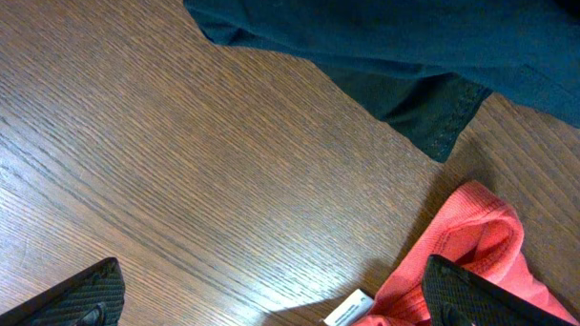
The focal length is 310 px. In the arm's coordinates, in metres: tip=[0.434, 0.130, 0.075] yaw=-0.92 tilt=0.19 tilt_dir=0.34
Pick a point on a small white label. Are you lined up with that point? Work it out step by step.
Small white label: at (356, 305)
Going straight down, the gripper lands at: (265, 182)
Gap right in the picture ~ 0.061 m
Gap up in the picture ~ -0.088 m
Picture right, in the arm's axes = (cos(yaw), sin(yaw)) = (cos(-0.92), sin(-0.92)) = (0.606, -0.796)
Picture up, in the arm's axes = (-sin(yaw), cos(yaw)) = (0.796, 0.606)
Move = gap right * picture right + gap up * picture up = 0.061 * (0.606, -0.796) + (-0.088) * (0.796, 0.606) = (-0.033, -0.102) m
Target = tip + move = (0.434, 0.130) + (-0.033, -0.102) = (0.401, 0.028) m
Length of the move = sqrt((-0.033)**2 + (-0.102)**2) = 0.107 m
Lined up (within 0.02 m)? 0.107 >= 0.02, so no
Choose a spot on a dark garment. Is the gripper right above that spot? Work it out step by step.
Dark garment: at (418, 50)
Going straight down, the gripper lands at: (265, 182)
Gap right in the picture ~ 0.049 m
Gap up in the picture ~ 0.068 m
Picture right, in the arm's axes = (cos(yaw), sin(yaw)) = (cos(-0.92), sin(-0.92)) = (0.606, -0.796)
Picture up, in the arm's axes = (-sin(yaw), cos(yaw)) = (0.796, 0.606)
Move = gap right * picture right + gap up * picture up = 0.049 * (0.606, -0.796) + 0.068 * (0.796, 0.606) = (0.084, 0.002) m
Target = tip + move = (0.434, 0.130) + (0.084, 0.002) = (0.518, 0.132) m
Length of the move = sqrt(0.084**2 + 0.002**2) = 0.084 m
Lined up (within 0.02 m)? 0.084 >= 0.02, so no
